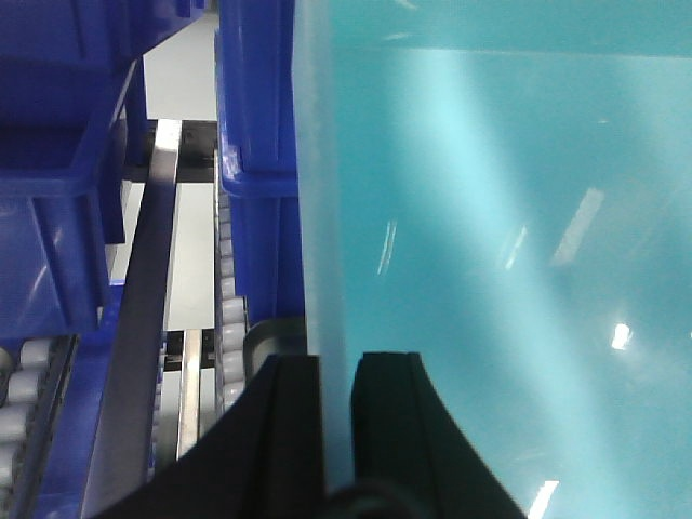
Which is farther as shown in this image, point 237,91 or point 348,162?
point 237,91

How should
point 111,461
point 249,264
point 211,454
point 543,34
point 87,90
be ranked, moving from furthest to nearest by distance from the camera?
point 87,90 > point 249,264 > point 111,461 > point 543,34 > point 211,454

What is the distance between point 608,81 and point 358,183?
11.2cm

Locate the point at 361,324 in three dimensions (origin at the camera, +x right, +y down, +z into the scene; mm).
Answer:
(12, 38, 228)

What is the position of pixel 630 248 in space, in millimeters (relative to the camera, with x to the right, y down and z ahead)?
(122, 5, 220)

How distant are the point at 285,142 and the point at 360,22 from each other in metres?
0.194

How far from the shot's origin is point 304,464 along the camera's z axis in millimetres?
83

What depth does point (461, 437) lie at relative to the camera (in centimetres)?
8.6

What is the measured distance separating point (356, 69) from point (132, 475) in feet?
1.040

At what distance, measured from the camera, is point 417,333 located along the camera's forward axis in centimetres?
22.5

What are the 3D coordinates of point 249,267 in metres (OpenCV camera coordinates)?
(-0.078, 0.030, 0.496)

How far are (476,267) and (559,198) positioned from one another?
0.142 feet

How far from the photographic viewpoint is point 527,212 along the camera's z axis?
0.221 meters

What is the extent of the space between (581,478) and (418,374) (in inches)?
5.79

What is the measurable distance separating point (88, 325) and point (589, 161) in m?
0.454

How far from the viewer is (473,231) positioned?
226 mm

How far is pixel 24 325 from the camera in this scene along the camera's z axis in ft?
1.598

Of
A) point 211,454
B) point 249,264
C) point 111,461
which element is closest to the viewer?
point 211,454

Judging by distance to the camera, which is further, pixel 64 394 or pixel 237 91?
pixel 64 394

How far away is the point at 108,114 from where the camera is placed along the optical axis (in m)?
0.524

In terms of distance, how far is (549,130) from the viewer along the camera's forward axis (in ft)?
0.722

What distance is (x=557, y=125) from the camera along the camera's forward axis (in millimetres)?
220

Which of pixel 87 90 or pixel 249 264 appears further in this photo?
pixel 87 90
